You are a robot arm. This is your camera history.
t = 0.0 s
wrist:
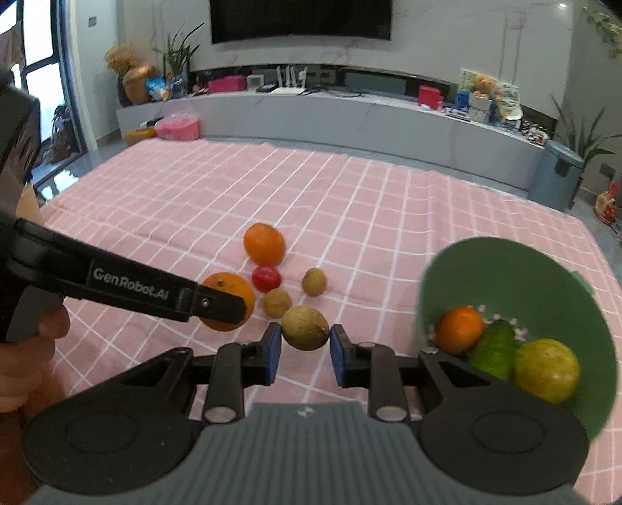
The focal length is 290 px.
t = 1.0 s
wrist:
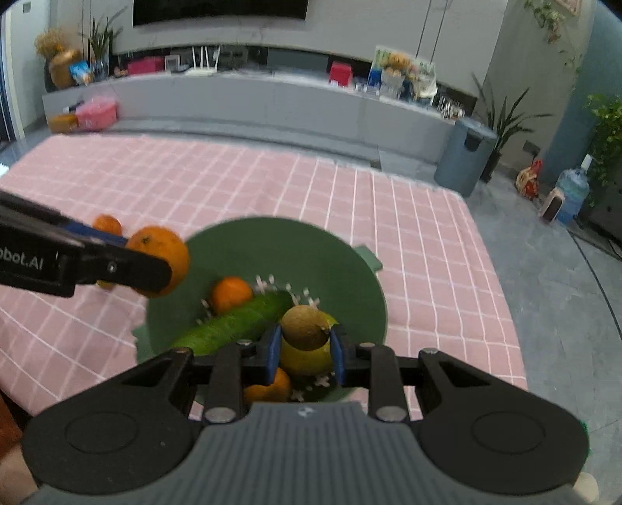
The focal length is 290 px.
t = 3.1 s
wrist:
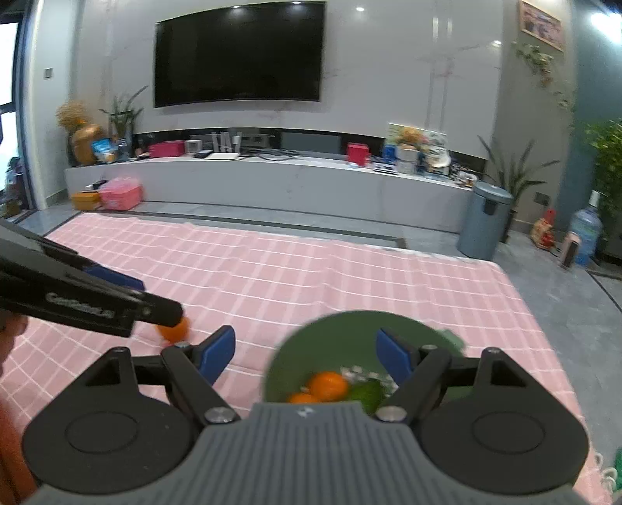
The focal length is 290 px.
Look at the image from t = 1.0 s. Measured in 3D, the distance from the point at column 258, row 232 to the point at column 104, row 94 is 2181 mm.
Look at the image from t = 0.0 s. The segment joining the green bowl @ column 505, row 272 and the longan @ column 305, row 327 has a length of 207 mm.
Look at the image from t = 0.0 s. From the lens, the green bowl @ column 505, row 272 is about 227 mm away.
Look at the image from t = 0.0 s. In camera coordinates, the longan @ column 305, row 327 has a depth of 138 mm.
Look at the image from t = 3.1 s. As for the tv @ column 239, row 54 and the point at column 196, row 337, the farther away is the tv @ column 239, row 54.
